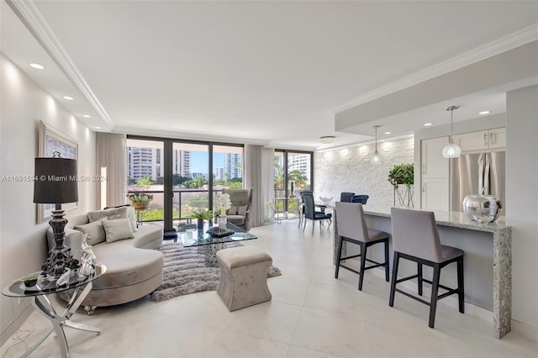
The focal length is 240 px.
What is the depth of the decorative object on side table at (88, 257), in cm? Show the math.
Edges: (86, 234), (83, 276)
Real span ≈ 35.9 cm
Span in the image = √((86 − 83)² + (276 − 234)²) = 42 px
Distance from the camera = focal length × real span / span in the image = 240 × 35.9 / 42 = 205.1 cm
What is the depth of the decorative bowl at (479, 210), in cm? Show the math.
Edges: (462, 207), (501, 207)
Real span ≈ 36.2 cm
Span in the image = 501 − 462 = 39 px
Distance from the camera = focal length × real span / span in the image = 240 × 36.2 / 39 = 222.8 cm
